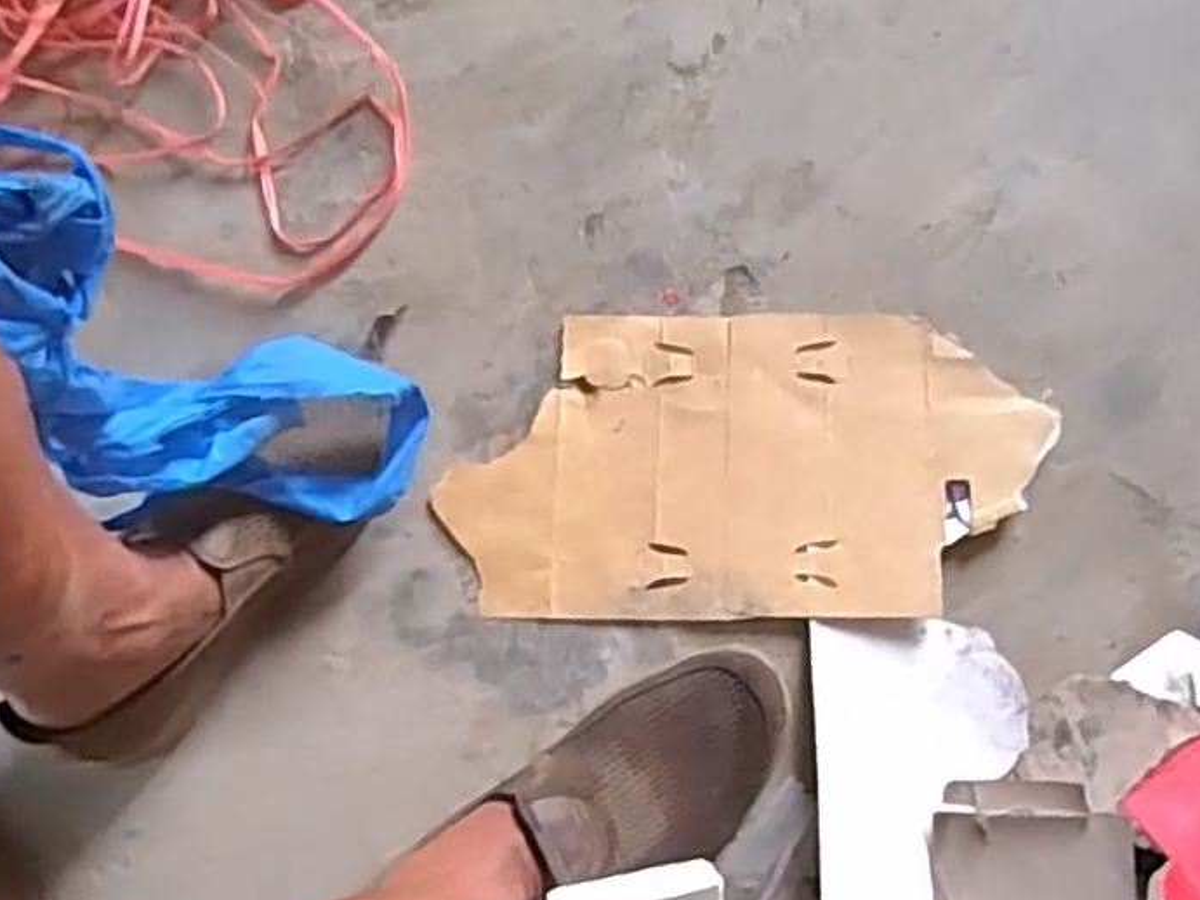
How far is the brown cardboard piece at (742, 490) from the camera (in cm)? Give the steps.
Endpoints: (445, 474), (1038, 474)
Physical span ≈ 36.0 cm
Span in pixels = 1038 - 445 = 593 px
Focal length ≈ 1110 px
Depth = focal length × physical span / span in pixels = 1110 × 36.0 / 593 = 67.4 cm
